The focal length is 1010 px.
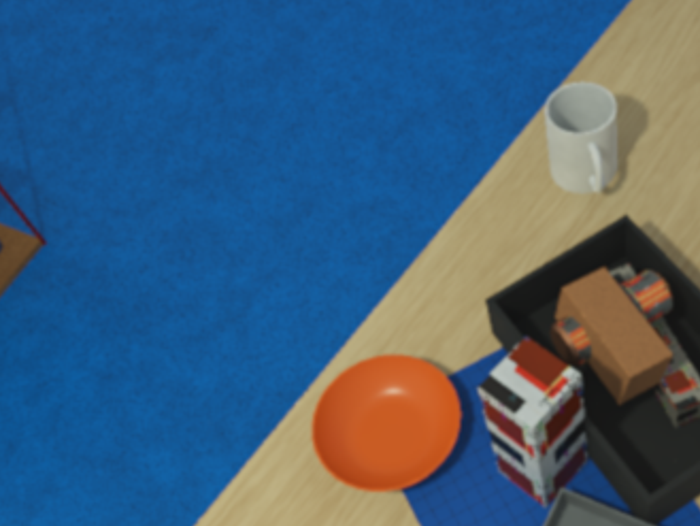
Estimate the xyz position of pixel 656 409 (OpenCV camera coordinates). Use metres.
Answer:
(0.340, 0.164, 1.094)

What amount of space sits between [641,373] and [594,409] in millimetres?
116

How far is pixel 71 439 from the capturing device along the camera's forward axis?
7.261 feet

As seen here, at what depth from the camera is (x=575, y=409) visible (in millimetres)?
966

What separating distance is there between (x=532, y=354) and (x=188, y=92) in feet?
6.507

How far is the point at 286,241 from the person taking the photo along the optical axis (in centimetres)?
239.6

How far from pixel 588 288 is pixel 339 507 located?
0.365 m

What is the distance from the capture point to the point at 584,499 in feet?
3.364

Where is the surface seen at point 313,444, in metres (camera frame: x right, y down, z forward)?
(-0.040, 0.201, 1.130)

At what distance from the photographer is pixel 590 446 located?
41.44 inches

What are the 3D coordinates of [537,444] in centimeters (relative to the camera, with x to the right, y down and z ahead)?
(17.6, 17.1, 93.8)

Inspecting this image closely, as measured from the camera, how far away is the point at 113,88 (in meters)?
2.834

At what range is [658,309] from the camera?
3.535 ft

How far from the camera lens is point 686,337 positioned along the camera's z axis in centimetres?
113.7

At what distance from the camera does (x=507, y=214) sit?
4.275ft
